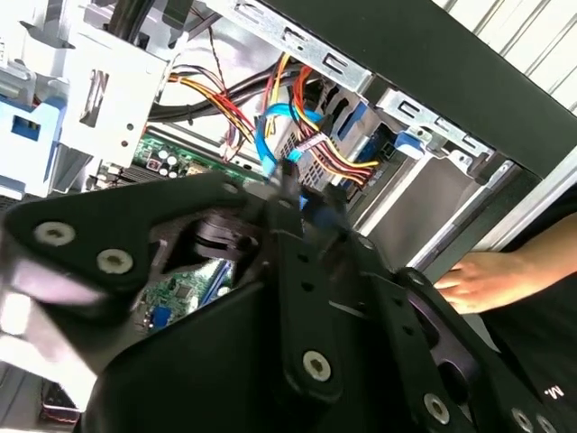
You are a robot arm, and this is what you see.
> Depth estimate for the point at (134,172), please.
Maybe 0.346 m.
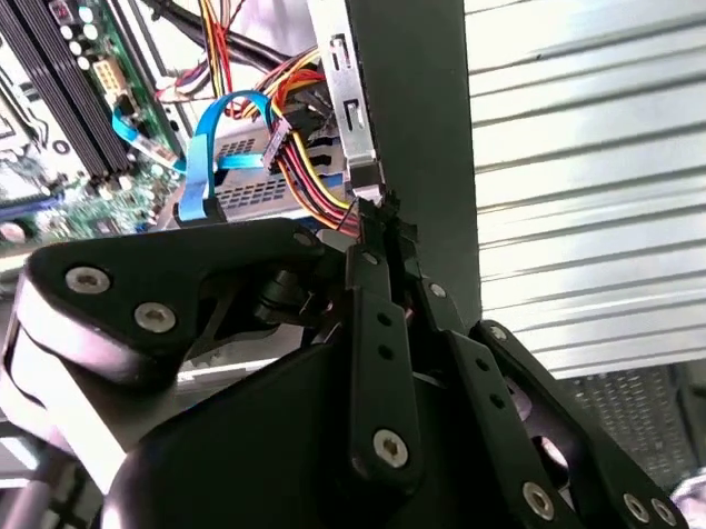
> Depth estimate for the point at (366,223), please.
Maybe 0.143 m.
